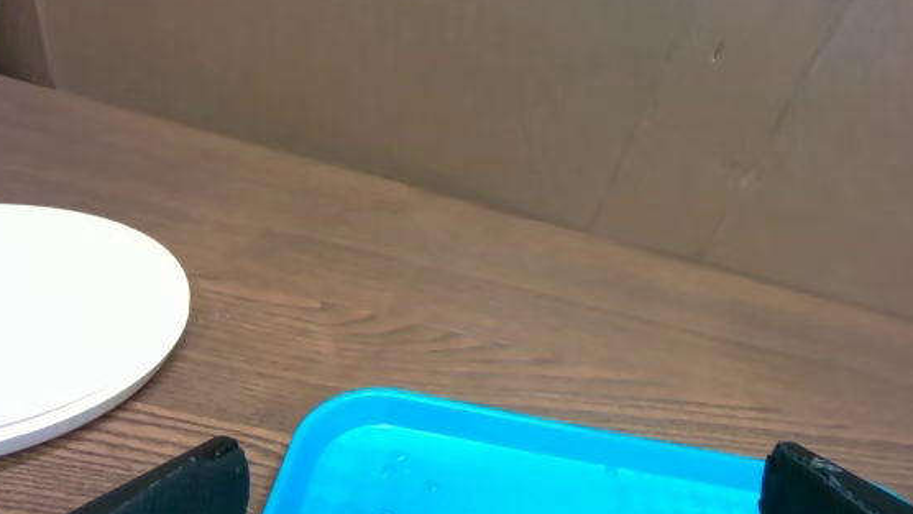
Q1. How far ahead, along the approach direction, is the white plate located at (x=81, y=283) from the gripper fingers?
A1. 213 millimeters

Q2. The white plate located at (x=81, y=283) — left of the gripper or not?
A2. Yes

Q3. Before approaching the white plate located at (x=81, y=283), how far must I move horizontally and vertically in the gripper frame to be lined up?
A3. Left: 255 millimeters and down: 71 millimeters

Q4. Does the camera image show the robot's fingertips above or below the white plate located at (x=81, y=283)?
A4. Below

